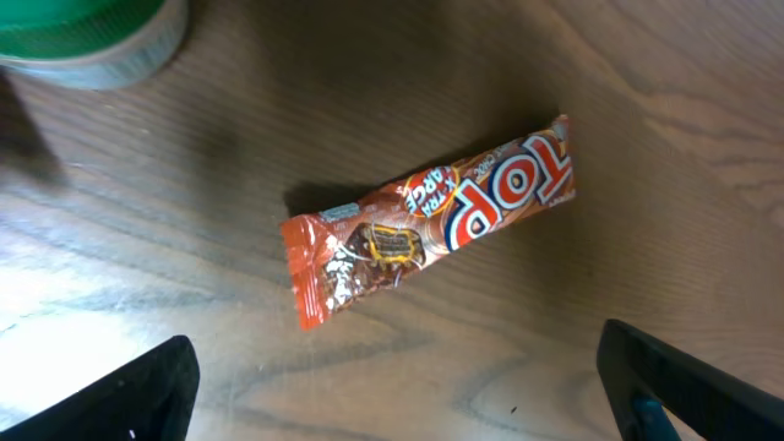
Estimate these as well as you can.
the red-orange packet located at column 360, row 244 side-to-side offset relative to the gripper:
left: 1.2 cm
sideways alignment to the small round container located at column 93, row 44:
left: 6.5 cm
the small round container distance to camera:
8.7 cm
